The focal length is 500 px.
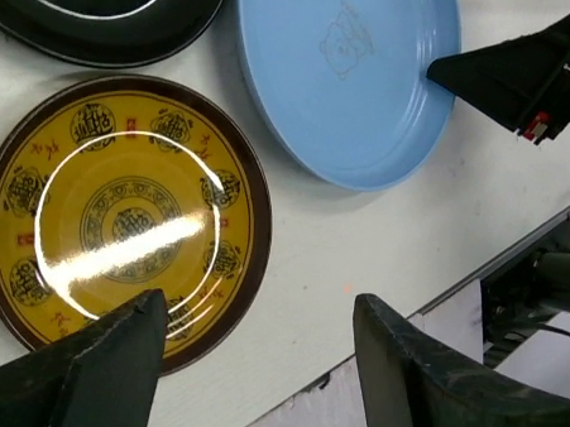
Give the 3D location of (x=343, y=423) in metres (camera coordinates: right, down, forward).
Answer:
(0.044, 0.159, 0.366)

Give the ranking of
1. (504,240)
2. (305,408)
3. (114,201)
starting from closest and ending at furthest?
(114,201) → (305,408) → (504,240)

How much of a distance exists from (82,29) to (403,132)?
0.785 feet

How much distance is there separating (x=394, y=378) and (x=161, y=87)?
201 mm

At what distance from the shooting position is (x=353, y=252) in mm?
363

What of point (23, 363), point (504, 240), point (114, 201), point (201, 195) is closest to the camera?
point (23, 363)

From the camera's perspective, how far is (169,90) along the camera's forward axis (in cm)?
25.0

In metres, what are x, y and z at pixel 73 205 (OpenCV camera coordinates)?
(-0.100, -0.004, 0.234)

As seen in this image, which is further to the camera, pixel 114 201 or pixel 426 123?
pixel 426 123

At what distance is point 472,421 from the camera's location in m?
0.05

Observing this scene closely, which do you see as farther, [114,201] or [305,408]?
[305,408]

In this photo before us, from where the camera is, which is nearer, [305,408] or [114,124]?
[114,124]

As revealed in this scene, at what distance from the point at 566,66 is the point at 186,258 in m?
0.26

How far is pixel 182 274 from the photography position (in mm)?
272

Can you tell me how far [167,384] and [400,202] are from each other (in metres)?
0.22

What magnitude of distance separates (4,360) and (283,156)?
0.19 m

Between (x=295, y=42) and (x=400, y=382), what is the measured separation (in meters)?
0.27

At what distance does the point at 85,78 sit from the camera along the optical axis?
23.7 centimetres

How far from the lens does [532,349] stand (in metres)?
0.57

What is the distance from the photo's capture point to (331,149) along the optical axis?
341 mm

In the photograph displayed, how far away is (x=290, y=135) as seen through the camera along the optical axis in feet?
1.04

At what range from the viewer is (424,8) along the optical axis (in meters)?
0.38

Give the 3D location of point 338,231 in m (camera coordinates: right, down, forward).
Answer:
(0.037, 0.013, 0.351)
